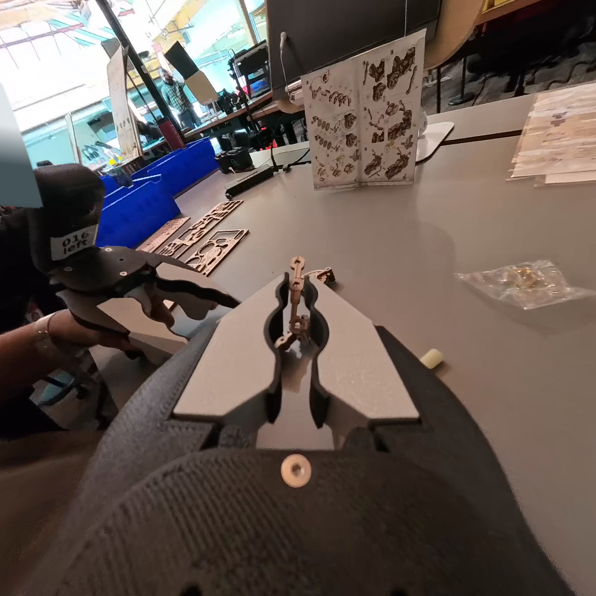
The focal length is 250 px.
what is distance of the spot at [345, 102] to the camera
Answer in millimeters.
Estimated at 368 millimeters.
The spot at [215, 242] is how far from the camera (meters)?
Maybe 0.465 meters.
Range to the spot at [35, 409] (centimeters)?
It's about 41.2 centimeters away.
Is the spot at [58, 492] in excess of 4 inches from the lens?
yep
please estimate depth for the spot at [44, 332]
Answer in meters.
Approximately 0.255 meters.
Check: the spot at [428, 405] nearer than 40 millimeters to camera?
nope
